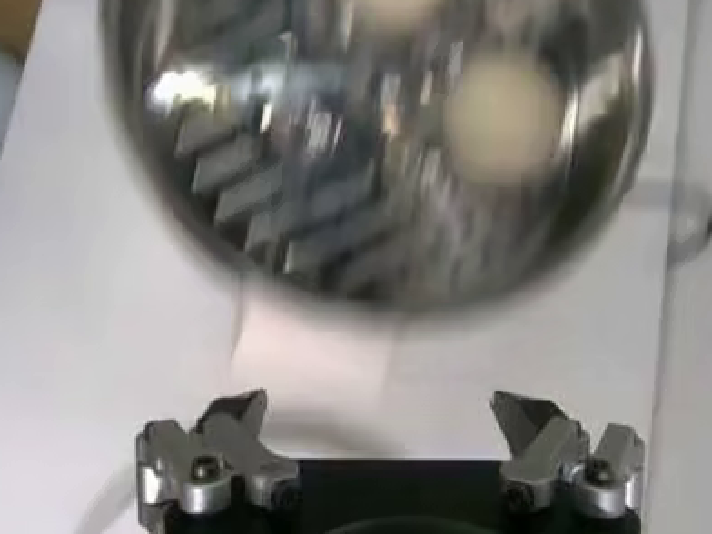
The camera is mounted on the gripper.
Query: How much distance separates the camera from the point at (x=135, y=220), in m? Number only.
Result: 0.469
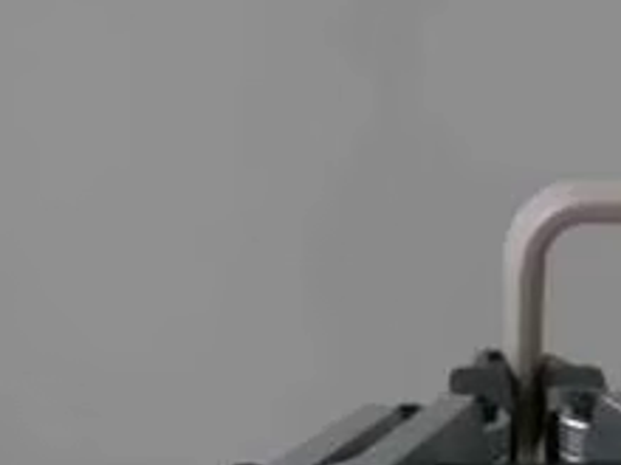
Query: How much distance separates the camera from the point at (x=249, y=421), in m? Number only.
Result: 0.607
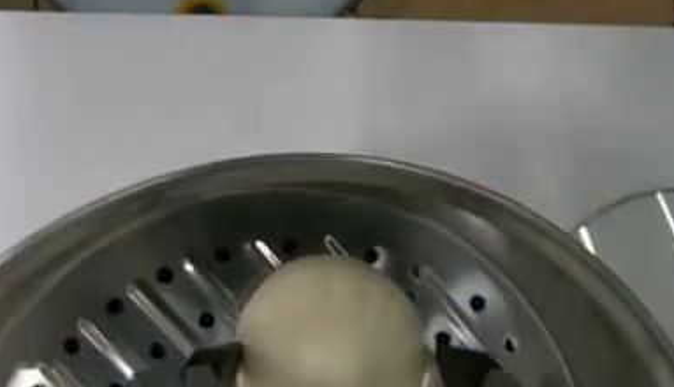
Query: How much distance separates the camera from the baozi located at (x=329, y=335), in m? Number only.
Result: 0.224
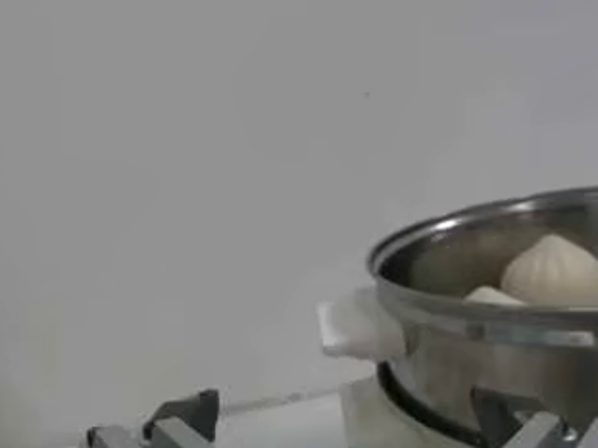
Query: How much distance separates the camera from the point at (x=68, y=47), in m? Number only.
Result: 0.639
